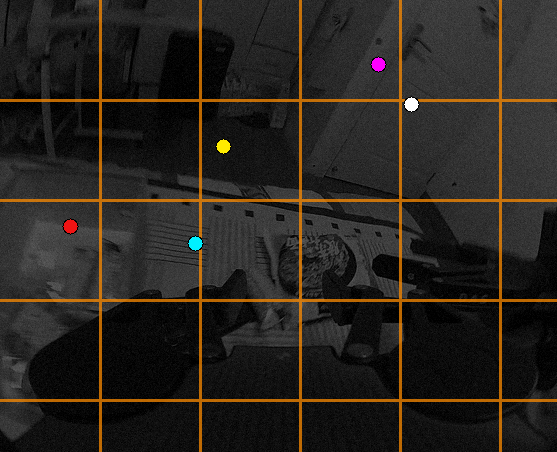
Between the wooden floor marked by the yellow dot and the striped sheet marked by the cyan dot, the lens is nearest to the striped sheet.
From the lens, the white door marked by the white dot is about 1.201 m away.
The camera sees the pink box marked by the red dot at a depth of 0.290 m.
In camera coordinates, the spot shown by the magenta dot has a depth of 1.016 m.
